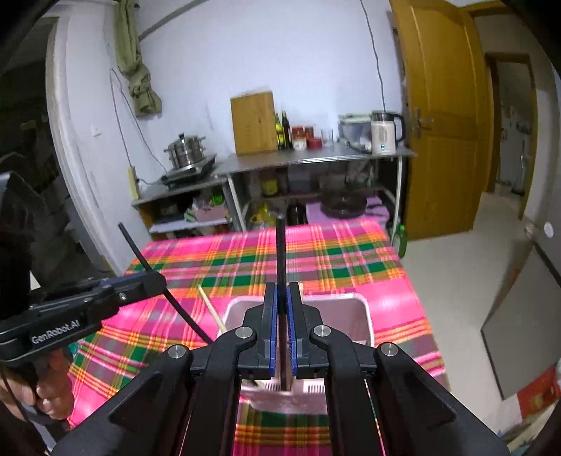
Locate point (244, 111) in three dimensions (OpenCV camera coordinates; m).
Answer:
(-0.244, -0.878, 1.332)

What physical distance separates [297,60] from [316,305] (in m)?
1.588

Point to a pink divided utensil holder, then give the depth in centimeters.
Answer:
(354, 309), 21.5 centimeters

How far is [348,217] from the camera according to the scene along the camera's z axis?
4.212 ft

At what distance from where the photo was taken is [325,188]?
4.913 ft

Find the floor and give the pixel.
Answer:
[466, 239]

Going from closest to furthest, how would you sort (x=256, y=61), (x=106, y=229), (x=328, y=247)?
(x=328, y=247)
(x=106, y=229)
(x=256, y=61)

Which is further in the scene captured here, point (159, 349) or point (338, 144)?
point (338, 144)

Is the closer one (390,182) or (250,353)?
(250,353)

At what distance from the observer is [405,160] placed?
1185mm

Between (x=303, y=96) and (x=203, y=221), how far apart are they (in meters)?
1.104

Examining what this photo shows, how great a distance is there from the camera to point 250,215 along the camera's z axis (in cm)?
155.0

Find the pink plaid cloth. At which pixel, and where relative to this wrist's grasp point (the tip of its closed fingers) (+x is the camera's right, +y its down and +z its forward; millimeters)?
[332, 253], offset (122, 3, 358)

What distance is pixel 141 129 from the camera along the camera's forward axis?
1.285 meters

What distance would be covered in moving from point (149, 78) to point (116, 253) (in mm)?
1342

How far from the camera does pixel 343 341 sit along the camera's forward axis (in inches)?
2.86

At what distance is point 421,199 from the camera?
125.6 cm

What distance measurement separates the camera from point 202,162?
126.5cm

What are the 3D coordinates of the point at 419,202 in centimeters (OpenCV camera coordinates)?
(98.1, -23.2, 126.5)

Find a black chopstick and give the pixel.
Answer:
[135,247]

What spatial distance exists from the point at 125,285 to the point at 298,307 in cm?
11.6
